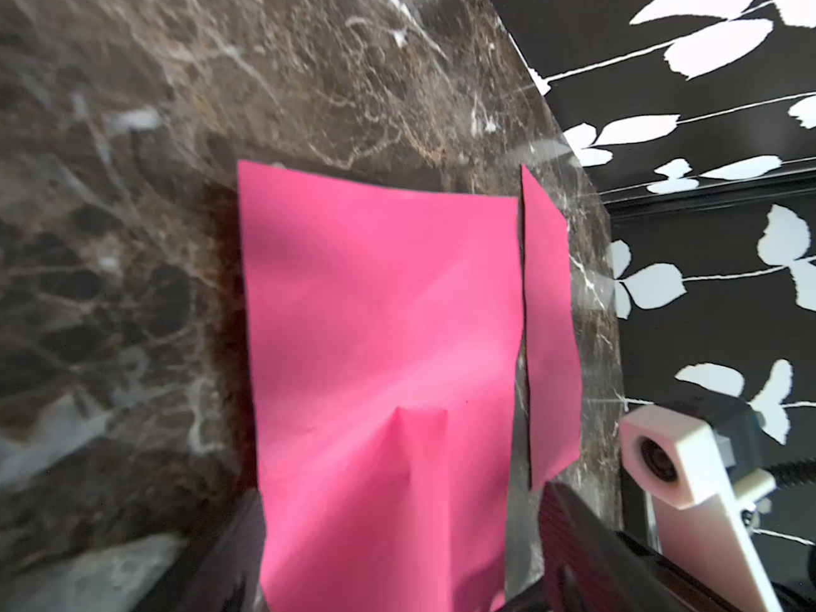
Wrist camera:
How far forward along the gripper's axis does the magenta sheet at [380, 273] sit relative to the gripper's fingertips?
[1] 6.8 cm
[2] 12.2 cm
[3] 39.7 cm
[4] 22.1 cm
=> 1
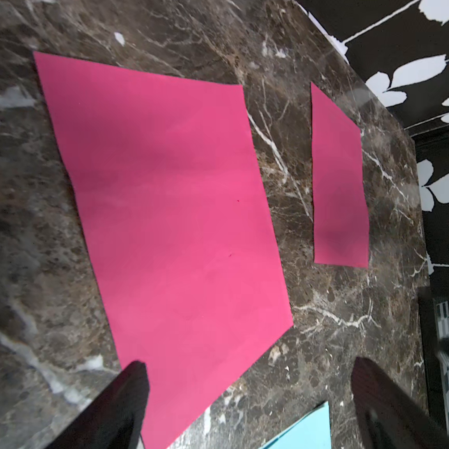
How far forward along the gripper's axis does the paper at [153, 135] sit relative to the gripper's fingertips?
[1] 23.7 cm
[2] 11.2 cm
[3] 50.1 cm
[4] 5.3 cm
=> 2
